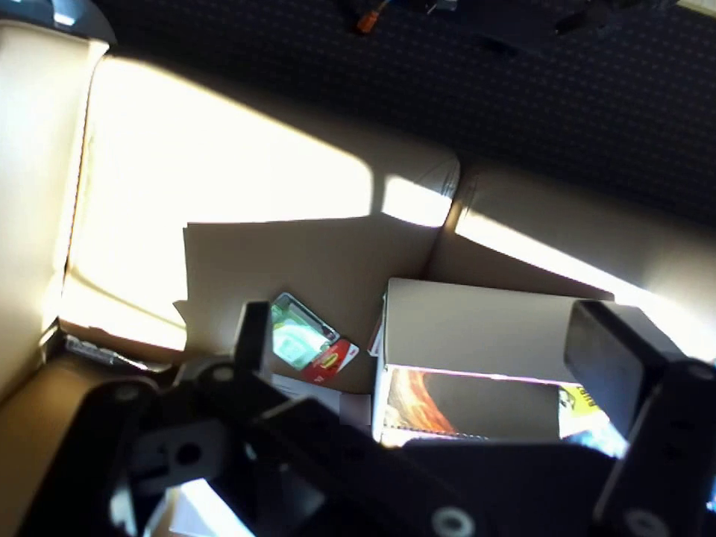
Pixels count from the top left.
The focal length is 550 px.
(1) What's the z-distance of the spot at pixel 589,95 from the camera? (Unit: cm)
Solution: 127.4
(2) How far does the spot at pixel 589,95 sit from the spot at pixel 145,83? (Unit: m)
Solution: 0.968
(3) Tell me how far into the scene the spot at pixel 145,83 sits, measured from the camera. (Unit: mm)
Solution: 807
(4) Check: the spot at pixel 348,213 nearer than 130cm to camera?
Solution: Yes
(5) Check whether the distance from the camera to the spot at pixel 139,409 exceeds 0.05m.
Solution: Yes
